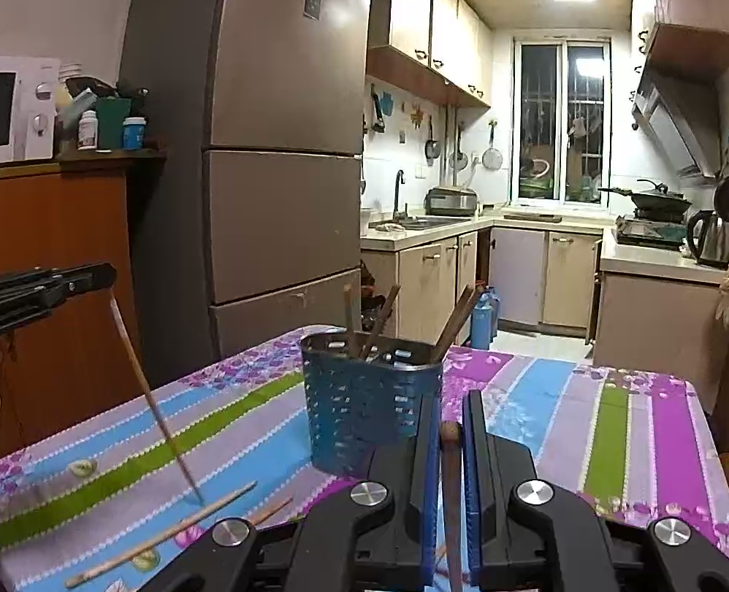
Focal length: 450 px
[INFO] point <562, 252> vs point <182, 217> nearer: point <182, 217>
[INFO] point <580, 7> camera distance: 2.32 m
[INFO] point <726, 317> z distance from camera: 1.03 m
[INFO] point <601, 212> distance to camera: 2.96 m
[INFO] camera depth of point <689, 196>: 1.98 m
